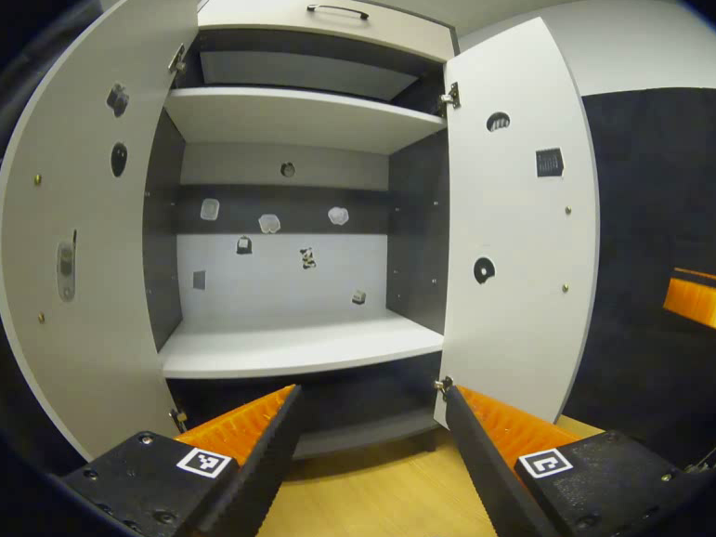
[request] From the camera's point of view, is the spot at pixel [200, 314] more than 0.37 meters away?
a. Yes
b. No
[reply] a
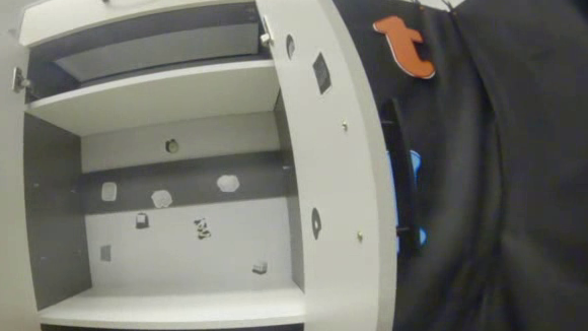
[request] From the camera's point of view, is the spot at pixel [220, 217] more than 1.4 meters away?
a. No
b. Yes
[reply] a
